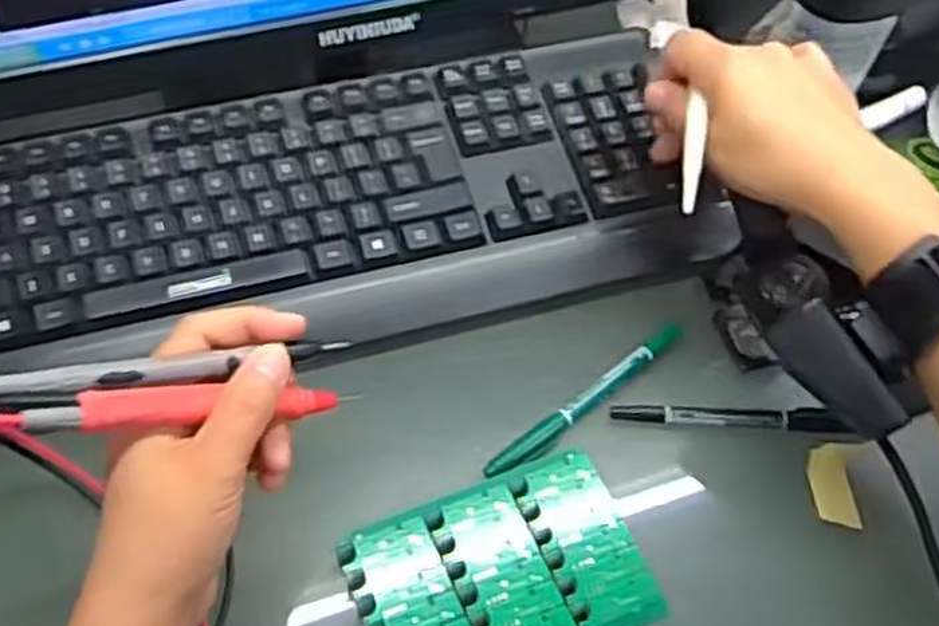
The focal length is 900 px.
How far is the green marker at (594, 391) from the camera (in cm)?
47.0
